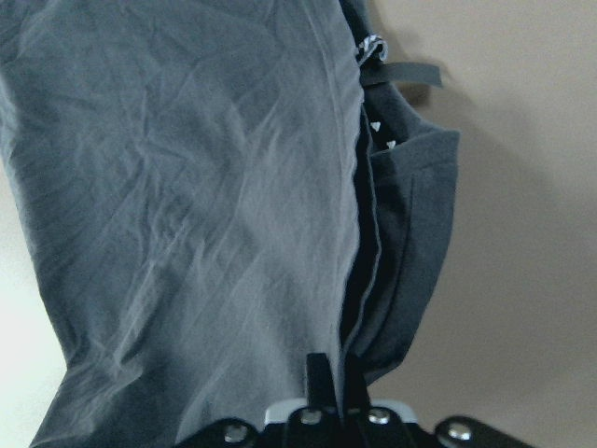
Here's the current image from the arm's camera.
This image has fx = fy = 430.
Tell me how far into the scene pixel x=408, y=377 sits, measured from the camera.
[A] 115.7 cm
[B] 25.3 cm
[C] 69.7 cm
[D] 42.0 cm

[B] 25.3 cm

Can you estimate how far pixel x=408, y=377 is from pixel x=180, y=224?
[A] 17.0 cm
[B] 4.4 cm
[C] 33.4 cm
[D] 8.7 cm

[A] 17.0 cm

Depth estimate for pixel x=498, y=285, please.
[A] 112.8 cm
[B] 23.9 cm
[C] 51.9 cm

[B] 23.9 cm

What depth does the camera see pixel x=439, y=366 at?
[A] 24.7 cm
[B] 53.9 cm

[A] 24.7 cm

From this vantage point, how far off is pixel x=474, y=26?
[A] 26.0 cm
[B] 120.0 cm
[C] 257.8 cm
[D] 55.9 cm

[A] 26.0 cm

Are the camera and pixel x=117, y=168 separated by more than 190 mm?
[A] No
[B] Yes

[B] Yes

